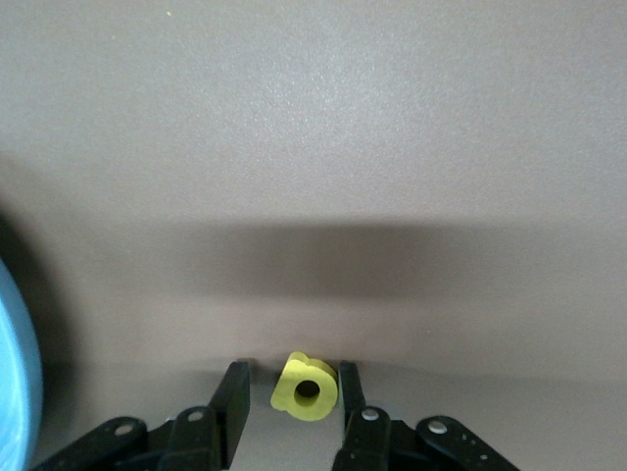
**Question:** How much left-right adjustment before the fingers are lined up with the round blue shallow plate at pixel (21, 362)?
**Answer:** 9.3 centimetres to the left.

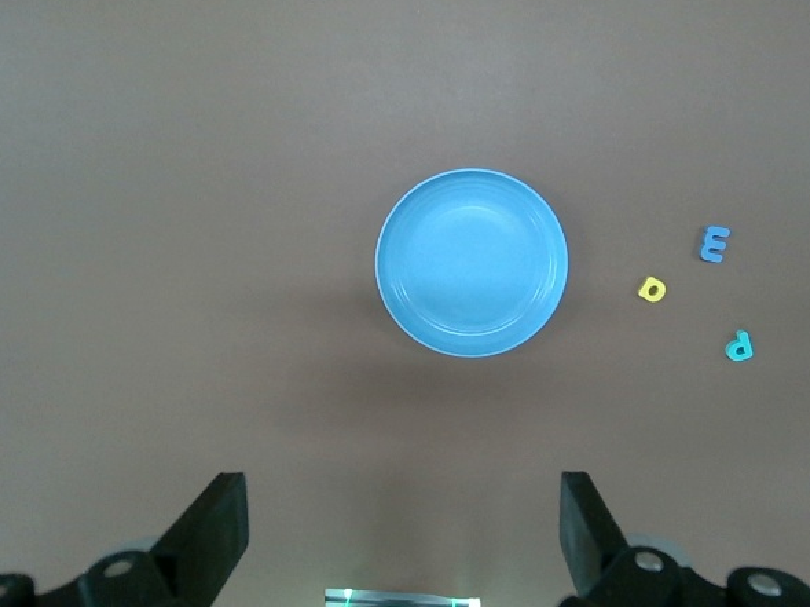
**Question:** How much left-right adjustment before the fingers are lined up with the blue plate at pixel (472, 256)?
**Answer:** 4.5 centimetres to the right.

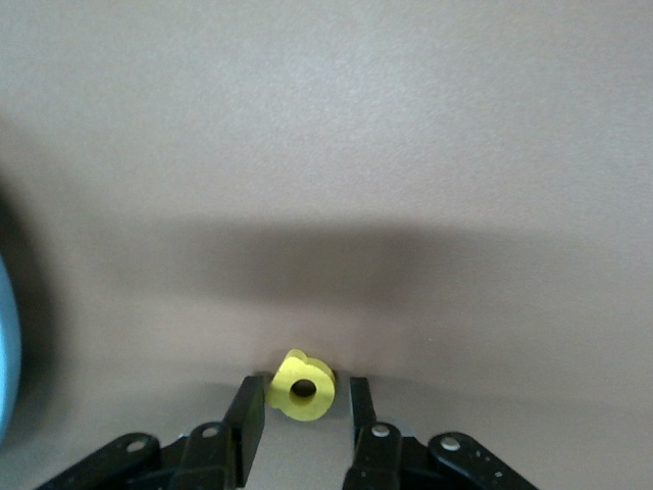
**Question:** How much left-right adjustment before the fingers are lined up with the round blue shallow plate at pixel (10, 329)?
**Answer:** 9.7 centimetres to the left.

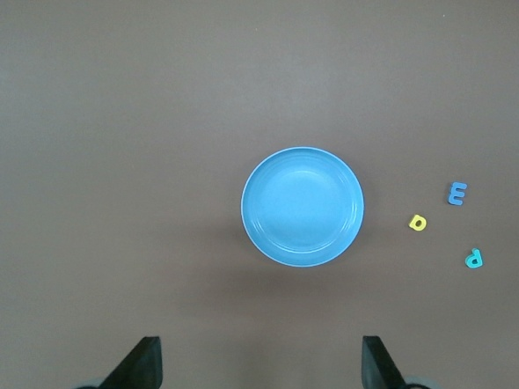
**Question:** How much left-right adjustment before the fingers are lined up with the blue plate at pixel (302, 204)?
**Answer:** 3.9 centimetres to the right.

